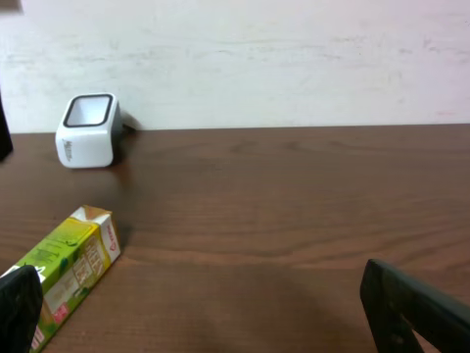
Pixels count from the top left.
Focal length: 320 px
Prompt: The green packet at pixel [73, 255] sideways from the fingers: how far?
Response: 0.104 m to the left, more or less.

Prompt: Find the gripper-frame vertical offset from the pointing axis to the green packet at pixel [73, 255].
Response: Move 0.103 m down.

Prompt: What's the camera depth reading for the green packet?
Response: Roughly 0.269 m from the viewpoint.

